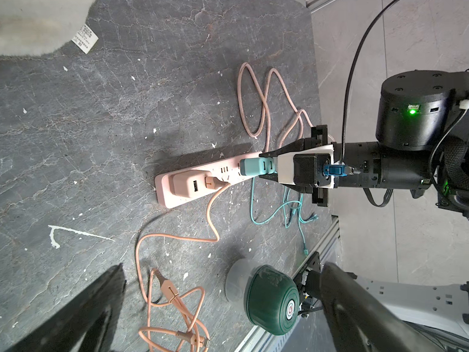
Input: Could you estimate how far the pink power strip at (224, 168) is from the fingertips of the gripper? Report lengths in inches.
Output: Around 9.8 inches, I'd say.
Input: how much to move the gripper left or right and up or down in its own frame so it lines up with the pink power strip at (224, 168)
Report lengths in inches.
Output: It's 0.1 inches right and 2.8 inches down in the gripper's frame.
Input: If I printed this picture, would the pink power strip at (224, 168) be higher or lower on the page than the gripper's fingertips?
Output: In the picture, the pink power strip at (224, 168) appears higher than the gripper's fingertips.
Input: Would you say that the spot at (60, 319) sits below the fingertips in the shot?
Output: Yes.
